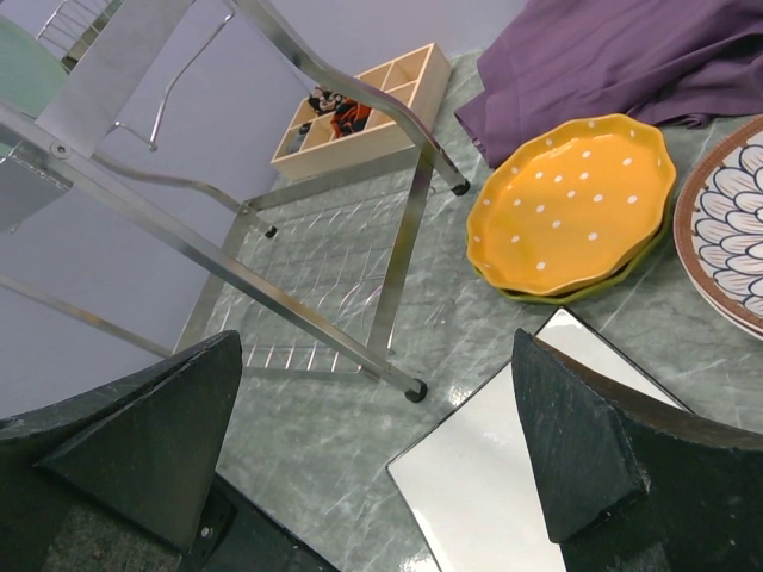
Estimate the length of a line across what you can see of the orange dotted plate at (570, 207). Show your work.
Real size ≈ 19.1 cm
Edges: (468, 258), (669, 158)
Apparent size = √((669 - 468)² + (258 - 158)²) = 225 px
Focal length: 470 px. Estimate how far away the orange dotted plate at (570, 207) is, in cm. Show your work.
Distance = focal length × real size / apparent size = 470 × 19.1 / 225 = 39.9 cm
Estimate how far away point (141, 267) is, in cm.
79.6
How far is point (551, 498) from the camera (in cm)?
10.9
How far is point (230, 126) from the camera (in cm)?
89.6
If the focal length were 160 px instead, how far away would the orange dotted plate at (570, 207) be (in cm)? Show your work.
Distance = focal length × real size / apparent size = 160 × 19.1 / 225 = 13.6 cm
